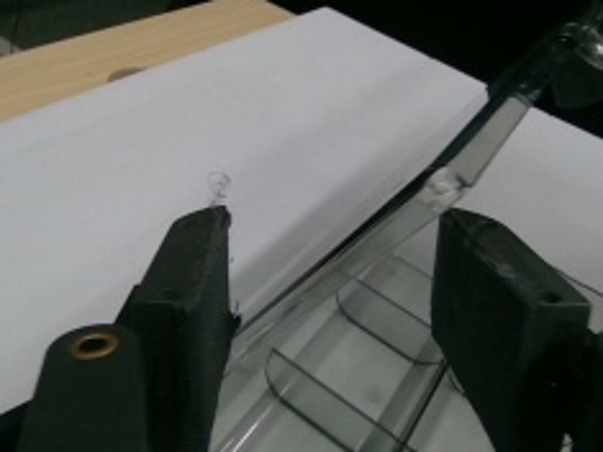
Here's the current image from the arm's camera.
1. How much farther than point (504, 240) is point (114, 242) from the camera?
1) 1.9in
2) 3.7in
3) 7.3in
3
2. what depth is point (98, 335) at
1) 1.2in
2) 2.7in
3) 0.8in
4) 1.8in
2
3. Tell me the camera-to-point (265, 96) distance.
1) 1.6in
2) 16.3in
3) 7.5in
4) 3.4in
2
